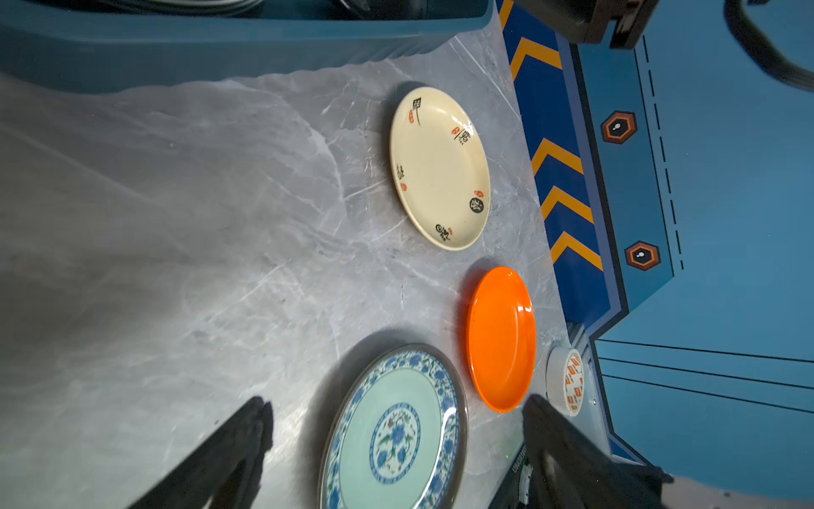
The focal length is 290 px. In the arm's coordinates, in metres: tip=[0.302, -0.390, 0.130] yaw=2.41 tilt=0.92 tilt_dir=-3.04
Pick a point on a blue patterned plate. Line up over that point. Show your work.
Blue patterned plate: pixel (397, 436)
Going straight down, the gripper lands at: (271, 361)
Gap right in the picture ≈ 0.103 m
Gap up in the picture ≈ -0.067 m
Picture right, in the arm's axes = (cos(yaw), sin(yaw)) = (cos(2.41), sin(2.41)) = (-0.744, 0.668)
Picture up, in the arm's axes = (-sin(yaw), cos(yaw)) = (-0.668, -0.744)
Move = gap right * picture right + gap up * picture up = 0.103 * (-0.744, 0.668) + (-0.067) * (-0.668, -0.744) = (-0.032, 0.119) m
New position = tip + move = (0.302, -0.390) + (-0.032, 0.119) = (0.270, -0.271) m
Distance to move = sqrt((-0.032)^2 + 0.119^2) = 0.123 m
Lined up to begin with (within 0.02 m)? 0.123 >= 0.02, so no
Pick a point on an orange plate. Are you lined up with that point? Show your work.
Orange plate: pixel (499, 337)
Going straight down, the gripper lands at: (271, 361)
Gap right in the picture ≈ 0.263 m
Gap up in the picture ≈ -0.006 m (measured in the arm's xy plane; from this camera angle, the point appears above the landing spot)
Picture right, in the arm's axes = (cos(yaw), sin(yaw)) = (cos(2.41), sin(2.41)) = (-0.744, 0.668)
Picture up, in the arm's axes = (-sin(yaw), cos(yaw)) = (-0.668, -0.744)
Move = gap right * picture right + gap up * picture up = 0.263 * (-0.744, 0.668) + (-0.006) * (-0.668, -0.744) = (-0.192, 0.180) m
New position = tip + move = (0.302, -0.390) + (-0.192, 0.180) = (0.110, -0.210) m
Distance to move = sqrt((-0.192)^2 + 0.180^2) = 0.263 m
Lined up (within 0.02 m)? 0.263 >= 0.02, so no
